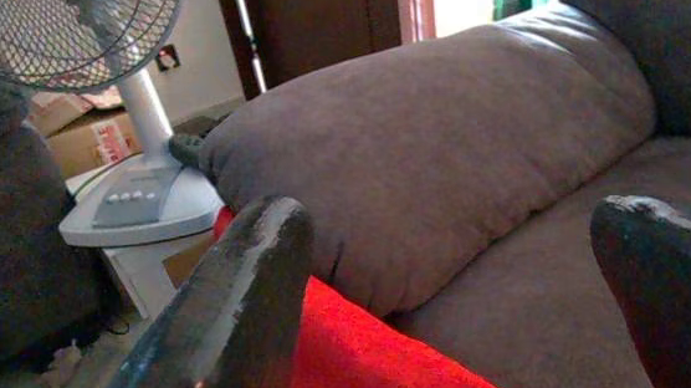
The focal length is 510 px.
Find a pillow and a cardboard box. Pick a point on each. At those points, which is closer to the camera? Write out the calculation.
Pillow: pixel (420, 149), depth ≈ 44.8 cm
Cardboard box: pixel (97, 139), depth ≈ 99.7 cm
Compare the depths: 44.8 < 99.7
Answer: pillow
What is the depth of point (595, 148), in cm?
56.8
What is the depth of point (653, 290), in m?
0.080
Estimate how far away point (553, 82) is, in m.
0.572
